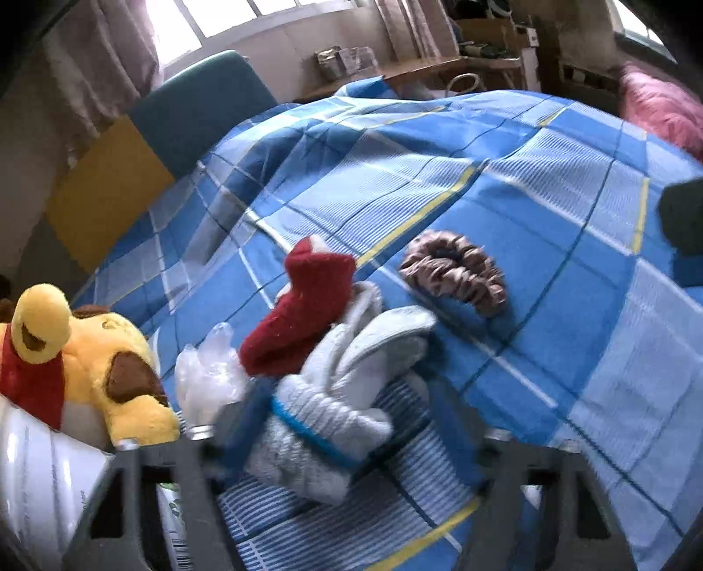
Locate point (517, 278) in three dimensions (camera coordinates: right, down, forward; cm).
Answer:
(10.1, -1.7, 13.9)

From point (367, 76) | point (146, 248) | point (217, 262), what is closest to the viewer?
point (217, 262)

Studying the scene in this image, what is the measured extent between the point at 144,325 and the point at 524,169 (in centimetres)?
49.3

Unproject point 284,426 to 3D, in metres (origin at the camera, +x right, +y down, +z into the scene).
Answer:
(-0.023, 0.044, 0.090)

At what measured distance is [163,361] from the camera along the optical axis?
20.6cm

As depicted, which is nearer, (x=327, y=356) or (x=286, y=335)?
(x=327, y=356)

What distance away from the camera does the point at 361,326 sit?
0.429 ft

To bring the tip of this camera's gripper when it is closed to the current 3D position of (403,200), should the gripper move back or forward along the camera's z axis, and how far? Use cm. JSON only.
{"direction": "forward", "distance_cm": 8.1}

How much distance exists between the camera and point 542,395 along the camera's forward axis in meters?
0.100

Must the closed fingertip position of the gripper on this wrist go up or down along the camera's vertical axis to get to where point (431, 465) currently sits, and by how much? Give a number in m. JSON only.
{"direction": "down", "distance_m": 0.037}

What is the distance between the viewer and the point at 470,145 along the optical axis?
0.766 ft

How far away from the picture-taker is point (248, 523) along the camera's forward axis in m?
0.106

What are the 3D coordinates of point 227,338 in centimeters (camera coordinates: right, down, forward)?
(-6.8, 1.8, 14.0)

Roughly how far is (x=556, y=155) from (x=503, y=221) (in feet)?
0.440

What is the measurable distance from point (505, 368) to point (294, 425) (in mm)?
101

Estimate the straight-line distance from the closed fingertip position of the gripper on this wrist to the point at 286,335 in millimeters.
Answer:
38

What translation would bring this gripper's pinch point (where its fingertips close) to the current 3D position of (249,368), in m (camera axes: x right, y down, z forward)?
(-0.054, -0.001, 0.007)

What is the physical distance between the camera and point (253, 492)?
11.6 centimetres

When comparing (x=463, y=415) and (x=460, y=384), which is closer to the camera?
(x=463, y=415)

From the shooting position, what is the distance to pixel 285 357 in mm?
139

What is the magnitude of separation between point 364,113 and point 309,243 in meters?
0.283

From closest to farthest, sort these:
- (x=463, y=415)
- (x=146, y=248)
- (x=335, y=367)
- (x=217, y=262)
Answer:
1. (x=463, y=415)
2. (x=335, y=367)
3. (x=217, y=262)
4. (x=146, y=248)

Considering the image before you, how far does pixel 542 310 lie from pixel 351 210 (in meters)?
0.172

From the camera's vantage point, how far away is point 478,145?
9.09 inches

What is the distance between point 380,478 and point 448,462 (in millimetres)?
32

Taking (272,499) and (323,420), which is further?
(272,499)

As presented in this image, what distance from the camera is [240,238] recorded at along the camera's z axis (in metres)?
0.301
